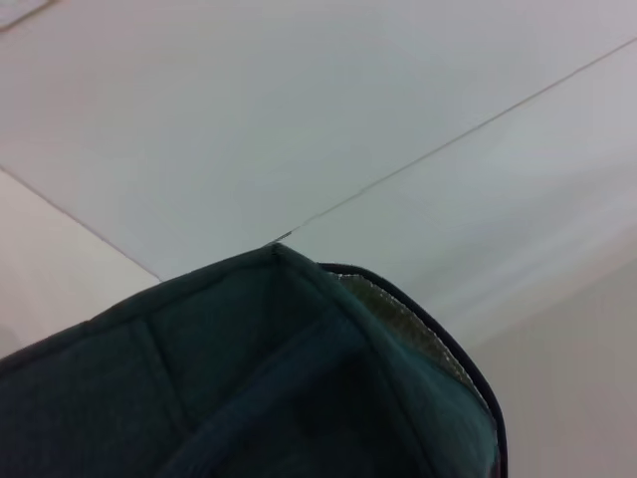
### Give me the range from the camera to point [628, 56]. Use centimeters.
approx. 63.8 centimeters

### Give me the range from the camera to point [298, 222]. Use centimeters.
approx. 64.5 centimeters

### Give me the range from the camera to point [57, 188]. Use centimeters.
approx. 46.8 centimeters

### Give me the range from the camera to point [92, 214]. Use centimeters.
approx. 51.0 centimeters

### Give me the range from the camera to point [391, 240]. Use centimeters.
approx. 77.3 centimeters

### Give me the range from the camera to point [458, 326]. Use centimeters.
approx. 125.9 centimeters

